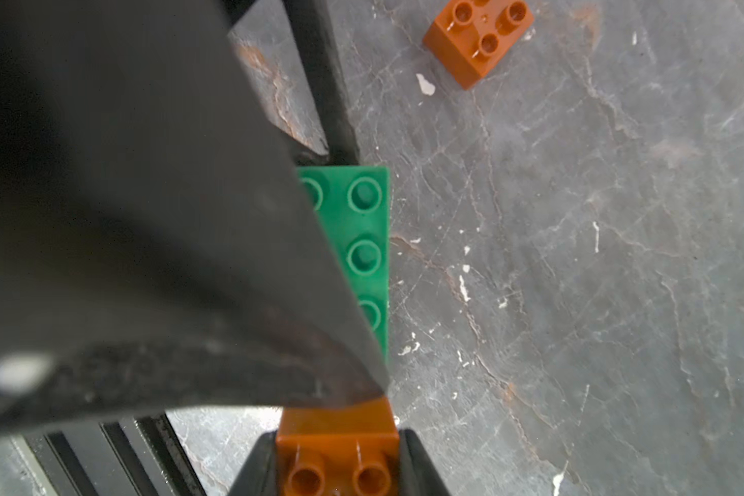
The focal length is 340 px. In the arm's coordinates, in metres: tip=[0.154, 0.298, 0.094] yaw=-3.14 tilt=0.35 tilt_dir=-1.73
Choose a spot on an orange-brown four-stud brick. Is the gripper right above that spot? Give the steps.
Orange-brown four-stud brick: pixel (338, 477)
Where the gripper would land: (338, 449)
Offset right in the picture ≈ -0.001 m
Offset up in the picture ≈ 0.002 m
Picture right, in the arm's axes = (cos(yaw), sin(yaw)) = (cos(-3.14), sin(-3.14)) = (-1.000, -0.002)
Picture up, in the arm's axes = (-sin(yaw), cos(yaw)) = (0.002, -1.000)
Move = offset right × picture right + offset up × picture up = -0.001 × (-1.000, -0.002) + 0.002 × (0.002, -1.000) = (0.001, -0.002) m
Target = tip + move = (0.154, 0.298) + (0.001, -0.002) = (0.155, 0.296) m
Distance to move = √(0.001² + (-0.002)²) = 0.002 m
Lined up (within 0.02 m)? 0.002 < 0.02, so yes
